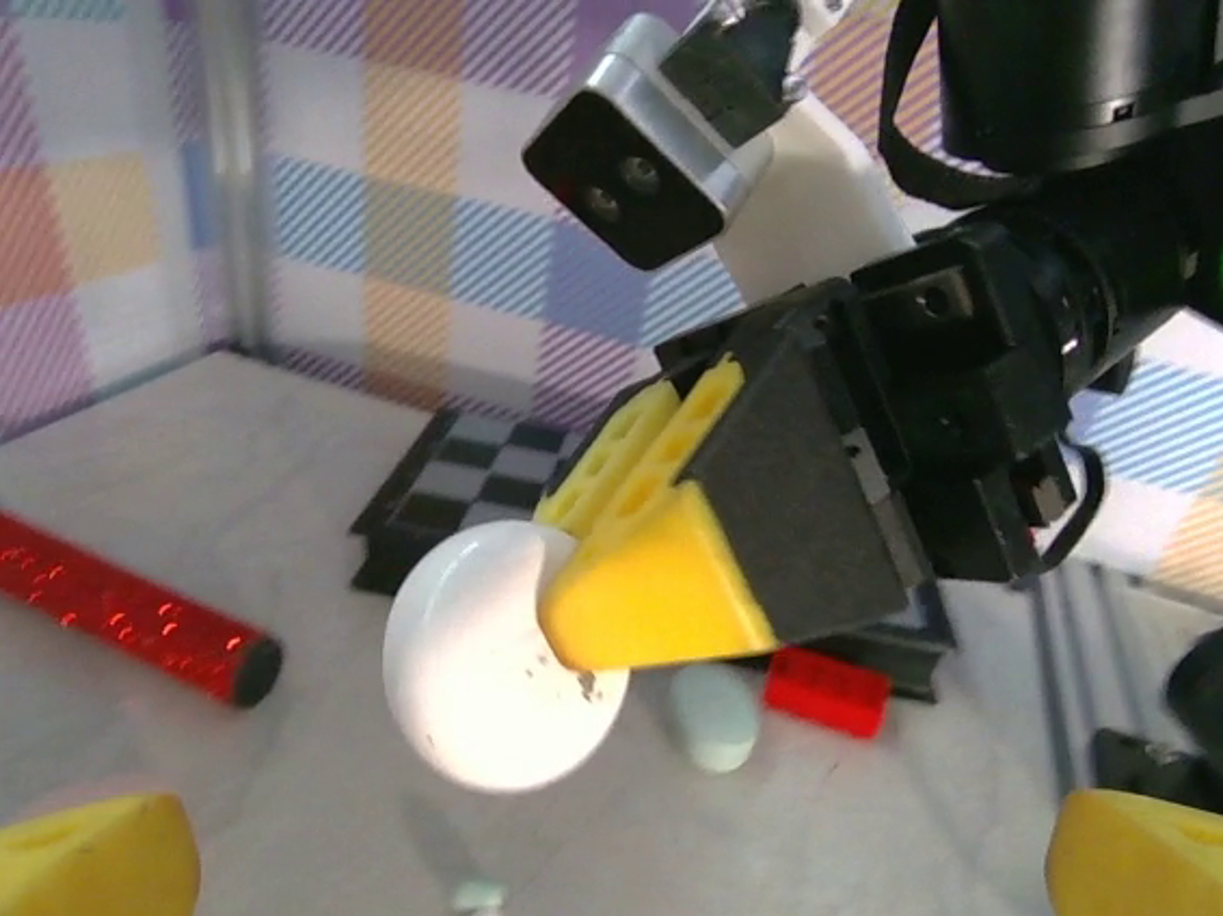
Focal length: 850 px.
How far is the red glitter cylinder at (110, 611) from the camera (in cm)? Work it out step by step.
Real size ≈ 3.5 cm
Edges: (98, 638), (129, 574)
Size in pixels = sqrt((129 - 98)^2 + (638 - 574)^2) = 71 px
Distance from the camera = focal length * real size / size in pixels = 850 * 3.5 / 71 = 41.9 cm
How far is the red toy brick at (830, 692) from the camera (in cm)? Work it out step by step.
Real size ≈ 6.5 cm
Edges: (767, 671), (884, 710)
Size in pixels = sqrt((884 - 767)^2 + (710 - 671)^2) = 123 px
Distance from the camera = focal length * real size / size in pixels = 850 * 6.5 / 123 = 44.9 cm
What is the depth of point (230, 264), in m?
0.770
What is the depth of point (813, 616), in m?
0.157
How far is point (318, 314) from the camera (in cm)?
79.8
